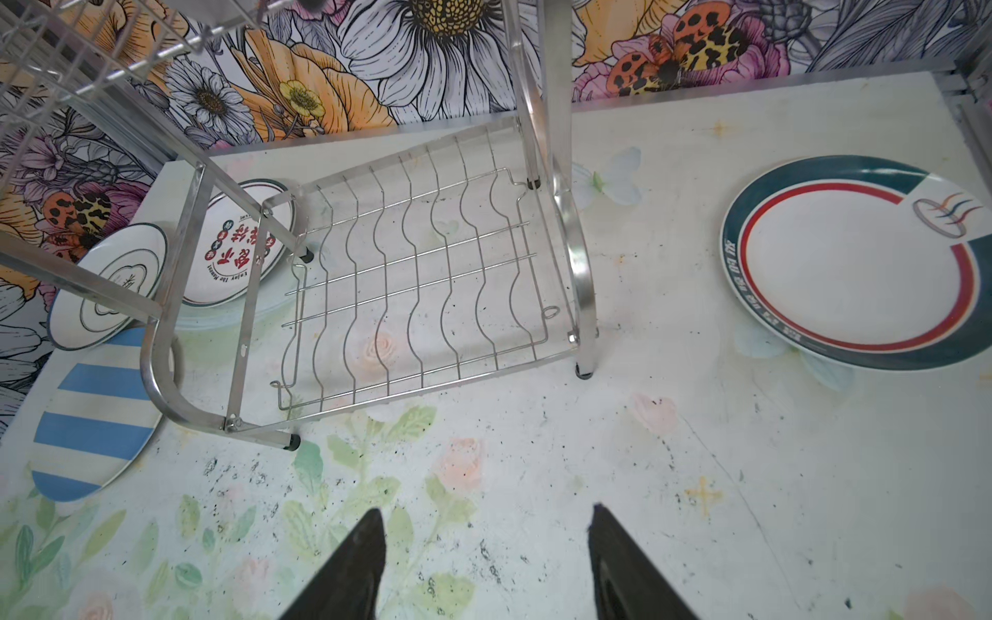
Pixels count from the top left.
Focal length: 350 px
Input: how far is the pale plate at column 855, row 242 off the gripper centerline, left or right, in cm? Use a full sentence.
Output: The side-to-side move that centers the gripper on the pale plate at column 855, row 242 is 33.2 cm right.
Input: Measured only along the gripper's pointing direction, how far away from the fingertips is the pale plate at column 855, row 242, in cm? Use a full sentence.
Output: In the pointing direction, the distance still to close between the jaws and the pale plate at column 855, row 242 is 25.2 cm.
